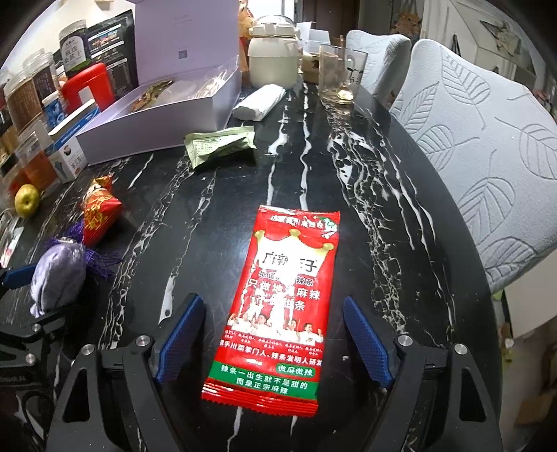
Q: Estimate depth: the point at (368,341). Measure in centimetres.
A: 7.5 cm.
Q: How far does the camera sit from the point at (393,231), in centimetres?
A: 15.2 cm.
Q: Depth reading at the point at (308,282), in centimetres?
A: 12.1 cm.
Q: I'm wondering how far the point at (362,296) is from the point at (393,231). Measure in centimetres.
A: 6.5 cm.
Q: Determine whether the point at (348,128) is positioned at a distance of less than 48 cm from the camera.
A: Yes.
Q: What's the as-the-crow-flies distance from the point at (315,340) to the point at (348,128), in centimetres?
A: 26.6 cm.
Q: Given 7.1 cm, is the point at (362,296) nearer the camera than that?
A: No.
